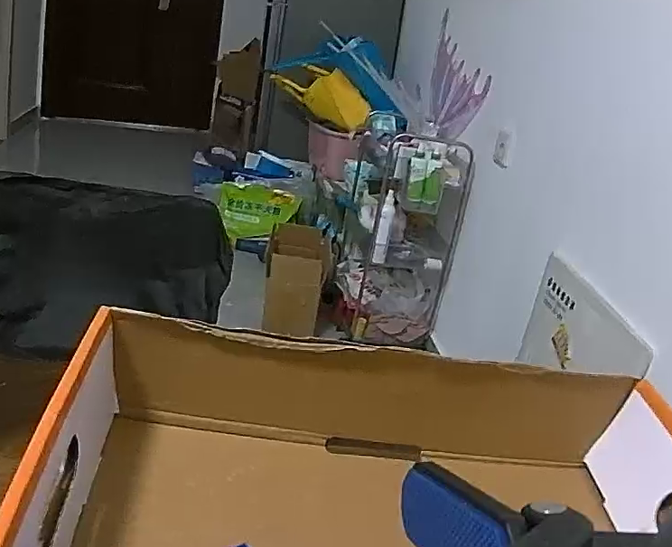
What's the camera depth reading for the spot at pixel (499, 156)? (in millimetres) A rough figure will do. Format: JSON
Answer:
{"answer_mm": 1724}
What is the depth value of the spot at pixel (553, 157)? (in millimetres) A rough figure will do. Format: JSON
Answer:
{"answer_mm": 1447}
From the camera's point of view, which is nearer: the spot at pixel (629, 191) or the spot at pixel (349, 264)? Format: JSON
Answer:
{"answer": "spot at pixel (629, 191)"}
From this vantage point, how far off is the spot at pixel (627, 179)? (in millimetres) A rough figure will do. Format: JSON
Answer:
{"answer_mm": 1163}
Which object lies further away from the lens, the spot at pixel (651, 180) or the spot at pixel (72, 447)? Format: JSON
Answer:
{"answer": "spot at pixel (651, 180)"}
